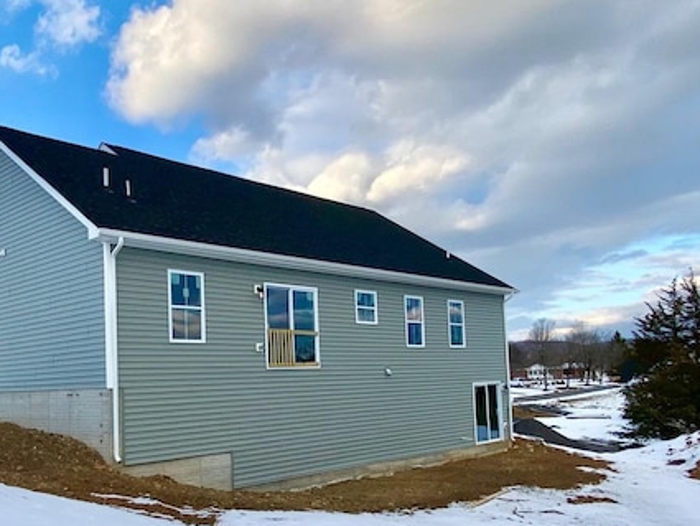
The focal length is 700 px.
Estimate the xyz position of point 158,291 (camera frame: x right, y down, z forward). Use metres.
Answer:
(-3.31, 0.50, 11.76)

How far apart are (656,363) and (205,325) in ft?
57.2

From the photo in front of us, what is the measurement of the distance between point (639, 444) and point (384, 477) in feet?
42.9

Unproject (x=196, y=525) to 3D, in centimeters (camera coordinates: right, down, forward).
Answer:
(-182, 306, 778)

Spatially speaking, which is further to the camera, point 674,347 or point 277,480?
point 674,347

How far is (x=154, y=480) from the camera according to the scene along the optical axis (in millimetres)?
10583

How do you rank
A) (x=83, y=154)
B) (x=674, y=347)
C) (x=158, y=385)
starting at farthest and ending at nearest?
(x=674, y=347)
(x=83, y=154)
(x=158, y=385)

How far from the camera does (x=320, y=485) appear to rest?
1385 centimetres

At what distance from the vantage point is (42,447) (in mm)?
10905

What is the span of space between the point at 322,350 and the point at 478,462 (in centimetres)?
527

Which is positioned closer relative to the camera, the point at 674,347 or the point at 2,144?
the point at 2,144

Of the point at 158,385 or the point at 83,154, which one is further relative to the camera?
the point at 83,154

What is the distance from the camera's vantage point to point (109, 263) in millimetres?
11096

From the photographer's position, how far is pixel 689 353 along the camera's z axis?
76.6ft

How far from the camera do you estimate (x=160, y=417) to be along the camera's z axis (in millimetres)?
11345

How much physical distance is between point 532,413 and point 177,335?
3386cm

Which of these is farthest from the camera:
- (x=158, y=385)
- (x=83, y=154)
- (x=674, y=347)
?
(x=674, y=347)

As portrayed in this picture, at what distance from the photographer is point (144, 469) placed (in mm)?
10918

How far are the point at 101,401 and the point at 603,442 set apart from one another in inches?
880

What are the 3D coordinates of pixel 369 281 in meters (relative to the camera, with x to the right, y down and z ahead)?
(0.36, 0.47, 16.17)

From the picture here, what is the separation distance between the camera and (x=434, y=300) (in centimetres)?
1818

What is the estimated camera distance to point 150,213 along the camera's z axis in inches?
498

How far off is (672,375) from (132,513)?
20.1 m
